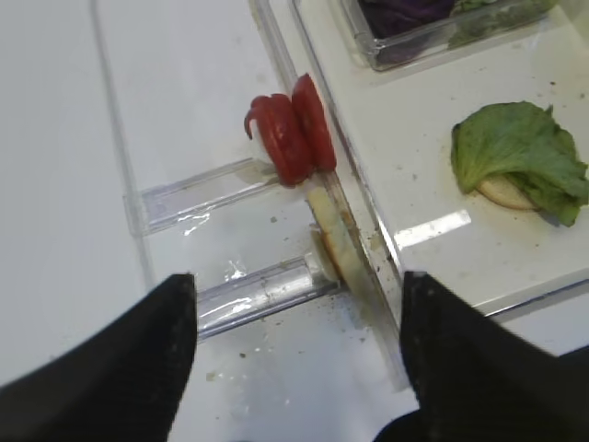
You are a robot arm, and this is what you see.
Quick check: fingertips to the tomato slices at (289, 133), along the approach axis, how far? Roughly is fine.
Approximately 0.24 m.
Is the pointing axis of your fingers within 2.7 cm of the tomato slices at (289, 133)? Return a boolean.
True
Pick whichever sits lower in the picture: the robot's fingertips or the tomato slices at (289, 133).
The robot's fingertips.
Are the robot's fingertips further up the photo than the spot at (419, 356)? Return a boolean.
True.
